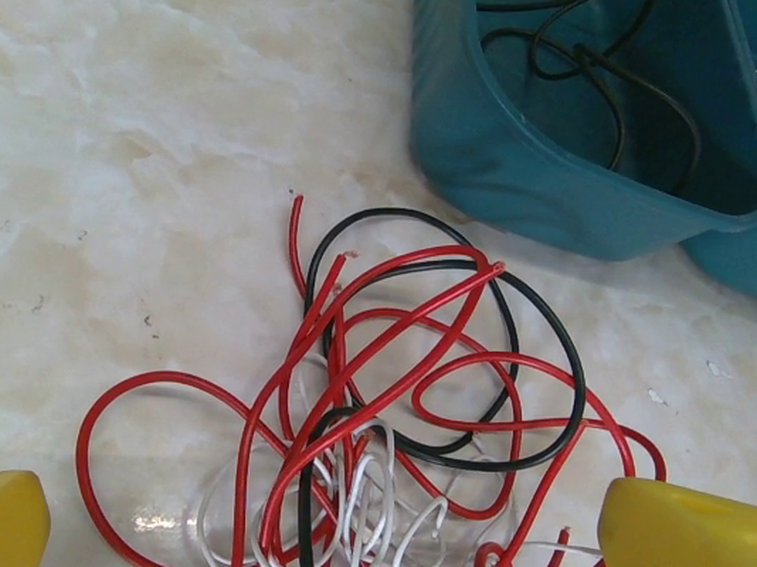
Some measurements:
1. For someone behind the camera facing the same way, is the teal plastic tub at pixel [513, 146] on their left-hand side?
no
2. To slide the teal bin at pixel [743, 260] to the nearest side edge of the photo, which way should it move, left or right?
right
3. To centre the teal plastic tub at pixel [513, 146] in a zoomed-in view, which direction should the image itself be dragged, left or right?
left
